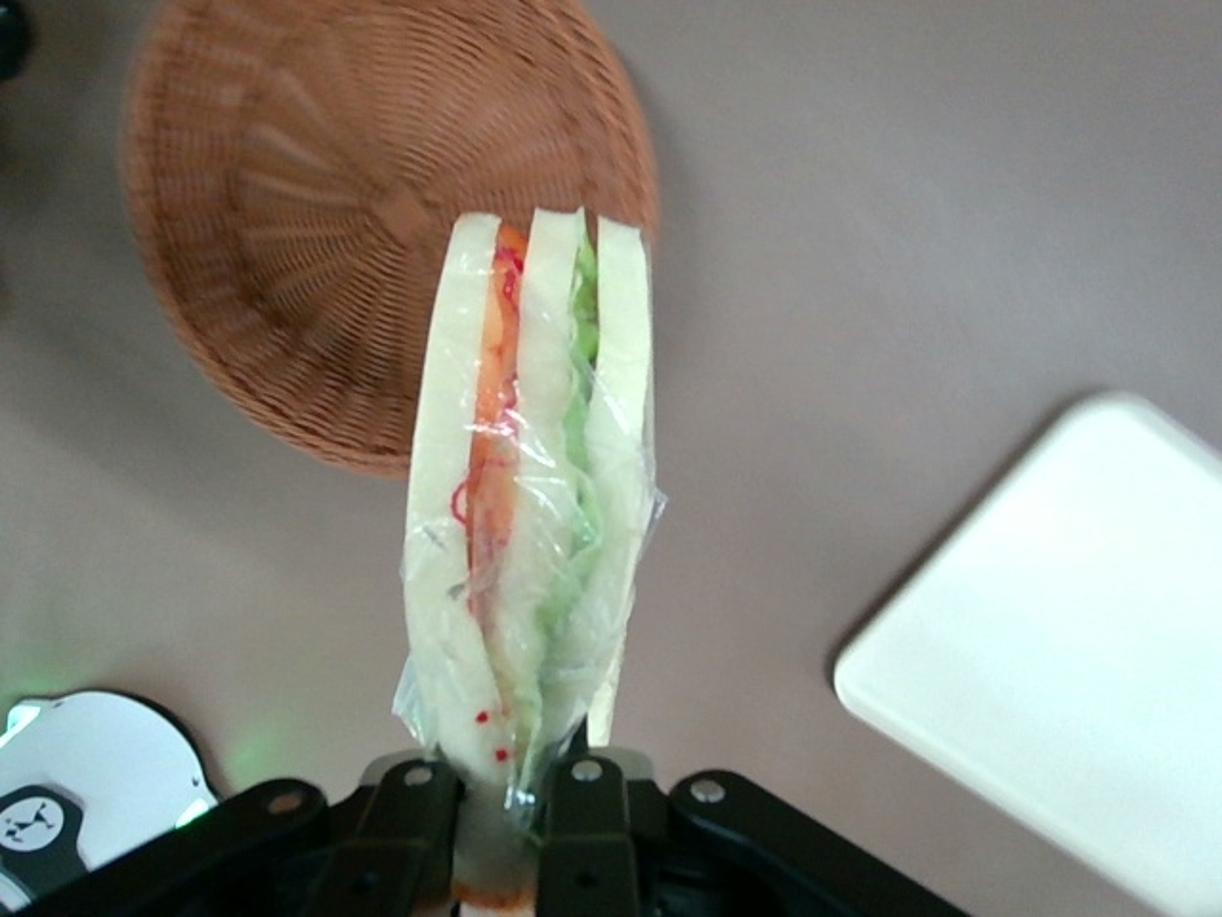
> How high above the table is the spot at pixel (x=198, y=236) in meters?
0.037 m
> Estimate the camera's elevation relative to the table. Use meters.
0.456 m
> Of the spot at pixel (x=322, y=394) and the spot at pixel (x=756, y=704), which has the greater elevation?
The spot at pixel (x=322, y=394)
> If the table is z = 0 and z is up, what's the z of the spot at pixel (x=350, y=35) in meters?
0.017 m
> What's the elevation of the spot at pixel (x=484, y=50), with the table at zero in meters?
0.017 m
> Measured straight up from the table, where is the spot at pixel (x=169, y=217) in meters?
0.048 m
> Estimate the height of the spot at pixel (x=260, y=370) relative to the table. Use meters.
0.042 m
